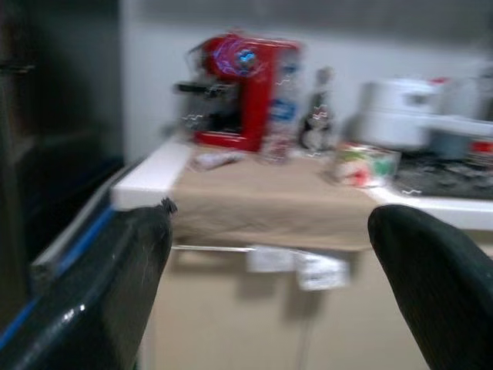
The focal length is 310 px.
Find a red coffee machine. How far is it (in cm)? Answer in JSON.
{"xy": [235, 63], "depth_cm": 74.0}
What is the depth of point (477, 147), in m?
0.827
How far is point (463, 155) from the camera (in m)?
0.832
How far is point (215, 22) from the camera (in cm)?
88.0
